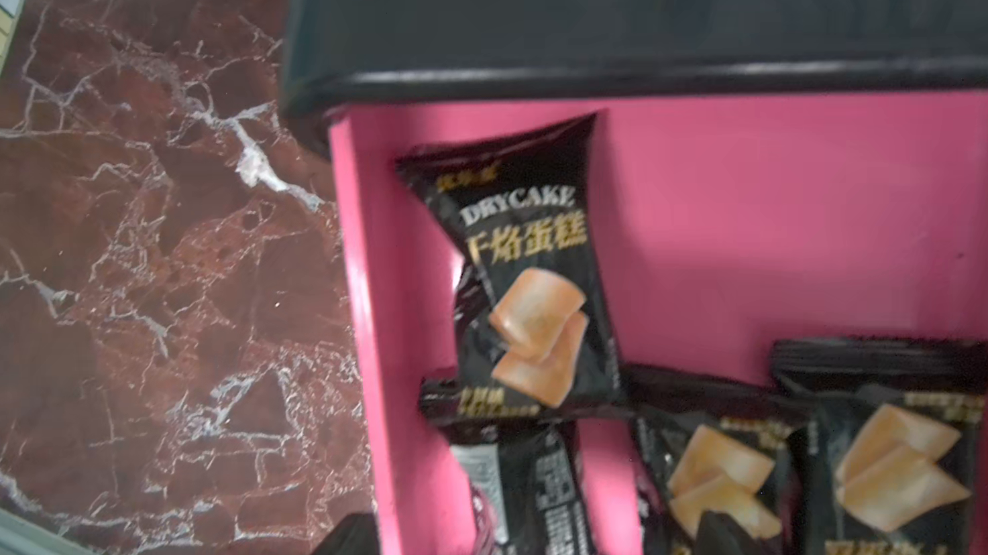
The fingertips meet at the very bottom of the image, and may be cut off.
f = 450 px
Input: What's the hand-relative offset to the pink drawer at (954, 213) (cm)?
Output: 10.8cm to the right / 5.0cm up / 5.0cm forward
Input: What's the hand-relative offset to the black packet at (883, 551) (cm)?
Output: 9.4cm to the right / 2.9cm down / 1.7cm forward
